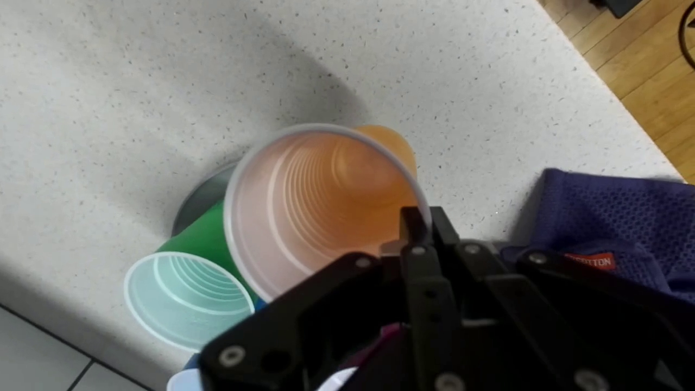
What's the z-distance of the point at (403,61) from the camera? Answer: 29.3 centimeters
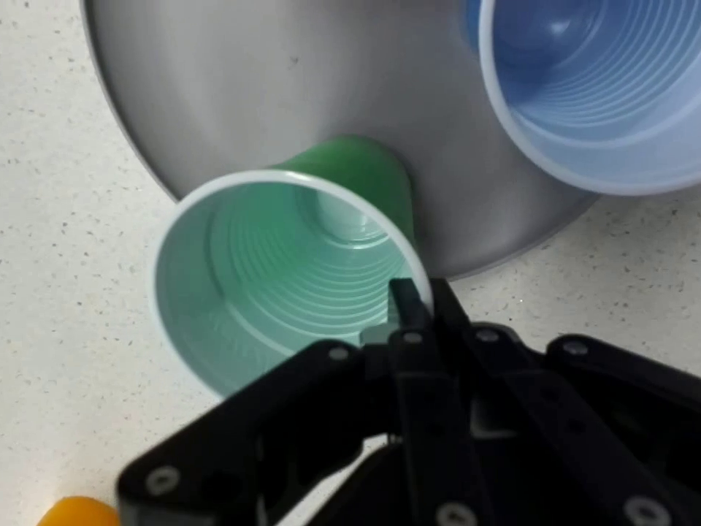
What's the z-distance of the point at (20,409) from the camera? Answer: 35.0 centimeters
